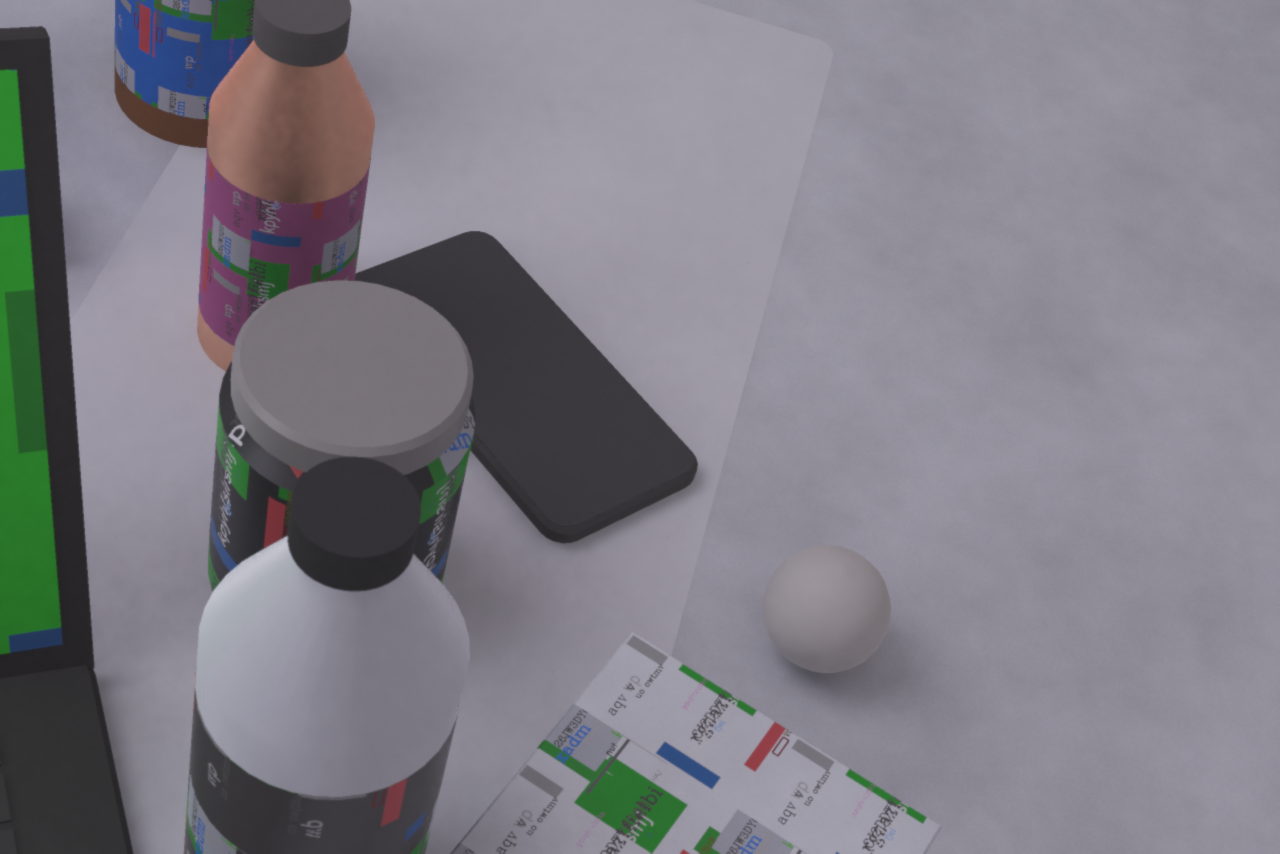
I need the actual distance from pixel (7, 640) to the phone near (543, 393), not the on-screen one. (in centimeters) Answer: 21.7 cm.
pixel (393, 645) vs the bottle near (282, 168), which is further away Answer: The bottle near (282, 168).
Report the depth value at pixel (510, 438). (in centimeters) Answer: 72.7 cm.
In this image, which is closer: pixel (367, 295) or pixel (196, 172)? Answer: Pixel (367, 295).
